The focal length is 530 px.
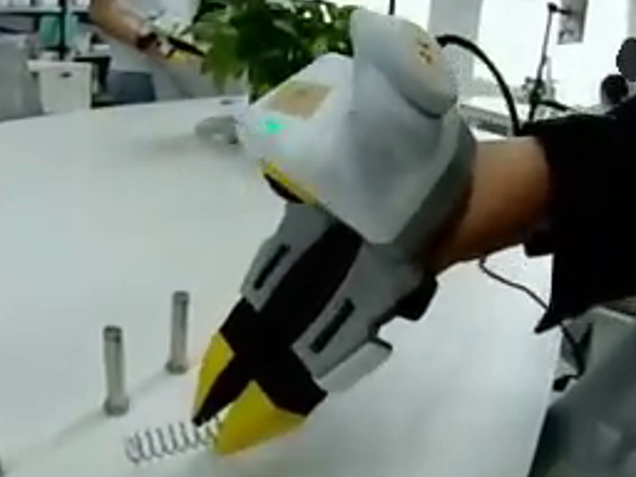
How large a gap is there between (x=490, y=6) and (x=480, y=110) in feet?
7.06

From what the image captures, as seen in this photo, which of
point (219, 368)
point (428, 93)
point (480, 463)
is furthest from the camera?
point (480, 463)

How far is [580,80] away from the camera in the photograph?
12.753ft

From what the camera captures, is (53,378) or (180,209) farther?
(180,209)

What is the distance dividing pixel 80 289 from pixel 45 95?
2.96 meters

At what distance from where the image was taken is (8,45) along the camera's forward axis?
2.17 meters

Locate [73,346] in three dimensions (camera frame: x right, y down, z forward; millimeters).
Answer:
(-175, 78, 345)

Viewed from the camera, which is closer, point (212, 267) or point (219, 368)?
point (219, 368)

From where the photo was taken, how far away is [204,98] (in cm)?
168.5

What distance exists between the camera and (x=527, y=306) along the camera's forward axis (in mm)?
529

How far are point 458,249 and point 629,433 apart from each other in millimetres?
180

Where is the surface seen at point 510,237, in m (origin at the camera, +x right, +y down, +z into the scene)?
(0.090, -0.001, 0.233)

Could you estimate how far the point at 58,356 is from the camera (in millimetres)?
330

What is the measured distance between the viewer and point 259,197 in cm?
74.0

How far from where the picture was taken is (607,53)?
396.6 centimetres

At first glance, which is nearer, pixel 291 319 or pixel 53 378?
pixel 291 319

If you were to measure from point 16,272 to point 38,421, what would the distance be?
0.698ft

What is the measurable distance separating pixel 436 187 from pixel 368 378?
21.7 centimetres

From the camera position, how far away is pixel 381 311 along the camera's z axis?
0.21 metres

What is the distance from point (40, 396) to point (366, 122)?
0.869 feet

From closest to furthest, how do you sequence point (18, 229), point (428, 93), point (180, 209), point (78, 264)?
point (428, 93)
point (78, 264)
point (18, 229)
point (180, 209)

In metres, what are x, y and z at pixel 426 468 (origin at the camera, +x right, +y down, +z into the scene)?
(0.070, 0.138, 0.295)

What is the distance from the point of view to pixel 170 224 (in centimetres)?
59.7
